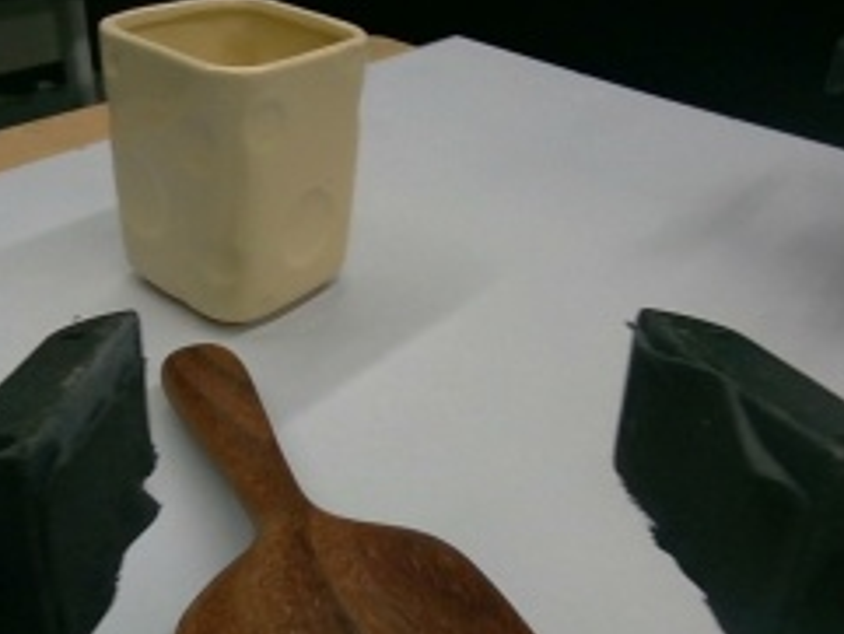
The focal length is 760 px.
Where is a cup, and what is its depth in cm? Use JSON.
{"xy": [232, 145], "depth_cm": 26.8}
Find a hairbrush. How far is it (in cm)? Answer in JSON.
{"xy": [362, 618], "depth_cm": 17.5}
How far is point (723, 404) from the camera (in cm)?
8.6
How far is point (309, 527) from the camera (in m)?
0.203
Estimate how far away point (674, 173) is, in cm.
49.7
